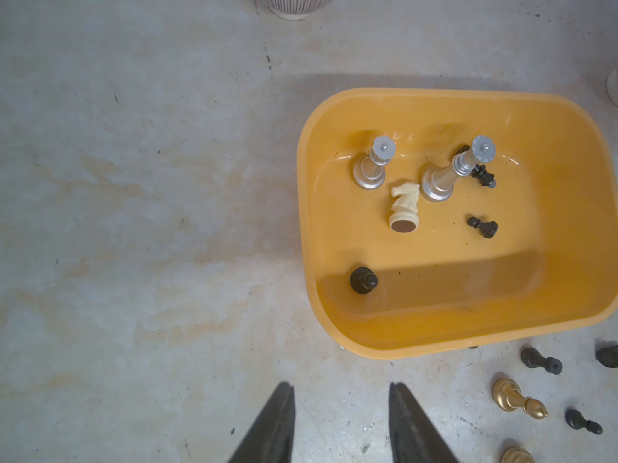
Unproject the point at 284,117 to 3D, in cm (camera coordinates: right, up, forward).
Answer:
(-2.0, 9.3, 23.4)

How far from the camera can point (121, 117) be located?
223 mm

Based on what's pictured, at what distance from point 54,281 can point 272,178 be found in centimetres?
16.9

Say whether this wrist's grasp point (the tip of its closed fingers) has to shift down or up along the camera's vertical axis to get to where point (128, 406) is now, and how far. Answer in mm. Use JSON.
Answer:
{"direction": "down", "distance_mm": 62}

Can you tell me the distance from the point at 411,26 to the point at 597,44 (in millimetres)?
235

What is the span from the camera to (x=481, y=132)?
0.214 metres

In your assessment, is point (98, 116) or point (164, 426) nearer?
point (164, 426)

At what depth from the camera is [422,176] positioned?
227mm

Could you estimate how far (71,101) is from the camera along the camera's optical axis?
0.222 m

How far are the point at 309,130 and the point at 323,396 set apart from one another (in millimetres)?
185

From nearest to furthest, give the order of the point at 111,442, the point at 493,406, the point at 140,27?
1. the point at 111,442
2. the point at 493,406
3. the point at 140,27

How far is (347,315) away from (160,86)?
0.764 feet

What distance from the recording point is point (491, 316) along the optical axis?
191 mm

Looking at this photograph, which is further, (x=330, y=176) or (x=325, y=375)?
(x=330, y=176)

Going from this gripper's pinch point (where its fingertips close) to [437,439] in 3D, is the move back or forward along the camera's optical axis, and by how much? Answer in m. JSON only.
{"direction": "back", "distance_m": 0.031}

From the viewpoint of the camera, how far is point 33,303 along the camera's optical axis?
19.7cm

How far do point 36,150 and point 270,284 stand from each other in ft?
0.639

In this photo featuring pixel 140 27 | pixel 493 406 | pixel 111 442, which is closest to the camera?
pixel 111 442

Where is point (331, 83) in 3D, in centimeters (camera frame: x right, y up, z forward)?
(2.2, 12.7, 24.3)

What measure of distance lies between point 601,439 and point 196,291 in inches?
15.32

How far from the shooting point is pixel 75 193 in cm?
21.1

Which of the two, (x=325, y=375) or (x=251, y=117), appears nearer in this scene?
(x=325, y=375)

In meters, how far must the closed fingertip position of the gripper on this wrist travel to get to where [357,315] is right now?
0.120

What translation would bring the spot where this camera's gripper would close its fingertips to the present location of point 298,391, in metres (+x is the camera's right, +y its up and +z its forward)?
(-0.016, -0.063, 0.107)

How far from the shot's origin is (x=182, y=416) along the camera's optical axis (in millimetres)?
192

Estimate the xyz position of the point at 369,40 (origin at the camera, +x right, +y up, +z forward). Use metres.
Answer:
(0.060, 0.173, 0.254)

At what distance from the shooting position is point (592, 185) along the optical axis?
0.621 ft
